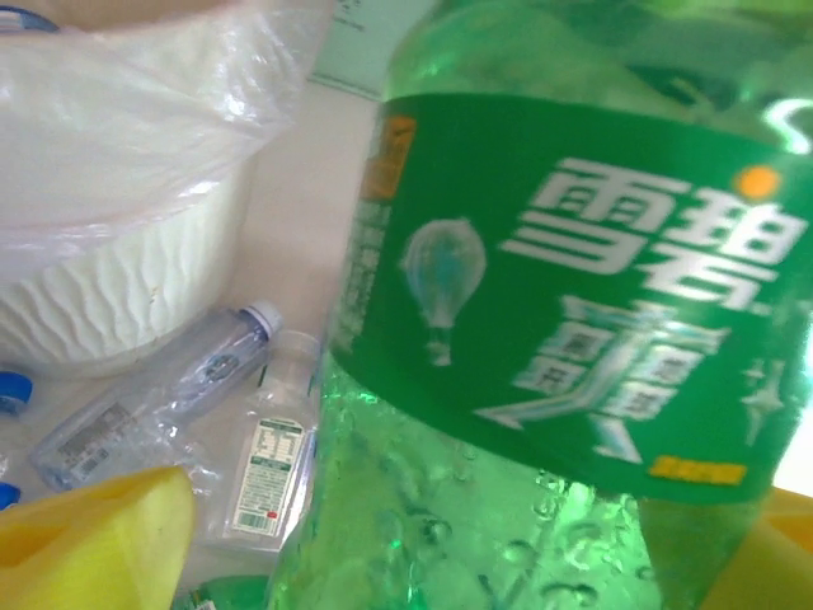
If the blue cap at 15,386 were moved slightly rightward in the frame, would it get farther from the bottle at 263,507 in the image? no
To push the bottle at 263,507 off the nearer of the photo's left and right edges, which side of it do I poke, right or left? right
